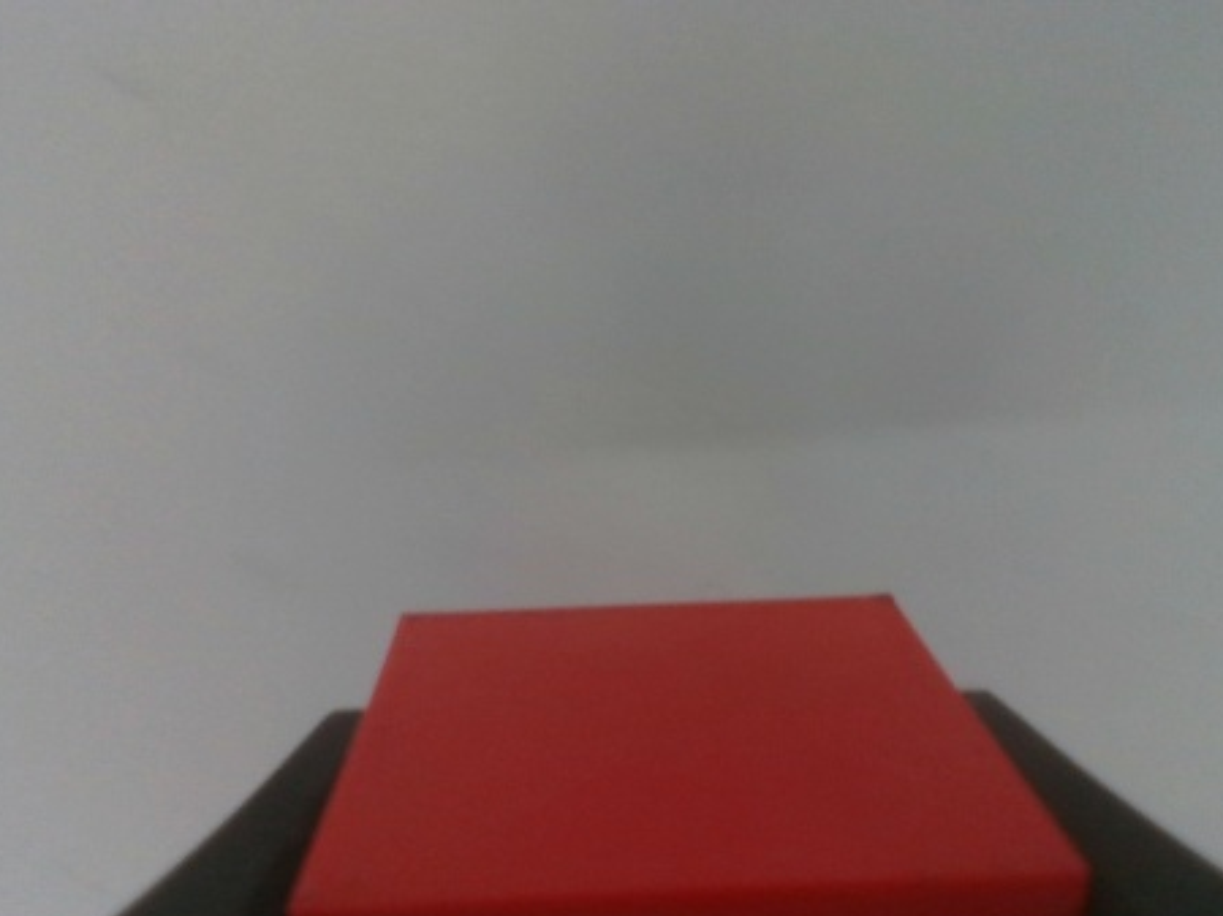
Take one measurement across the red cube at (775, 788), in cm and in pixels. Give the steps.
Actual size ≈ 5.4 cm
Endpoints: (335, 788), (1028, 788)
Size in pixels = 1028 - 335 = 693 px
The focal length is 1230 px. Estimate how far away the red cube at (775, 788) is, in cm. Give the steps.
Distance from the camera = focal length × actual size / size in pixels = 1230 × 5.4 / 693 = 9.6 cm
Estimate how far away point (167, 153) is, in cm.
16.3
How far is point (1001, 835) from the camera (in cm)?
8.9
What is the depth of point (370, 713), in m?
0.11
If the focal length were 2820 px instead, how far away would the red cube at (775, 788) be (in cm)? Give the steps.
Distance from the camera = focal length × actual size / size in pixels = 2820 × 5.4 / 693 = 22.0 cm
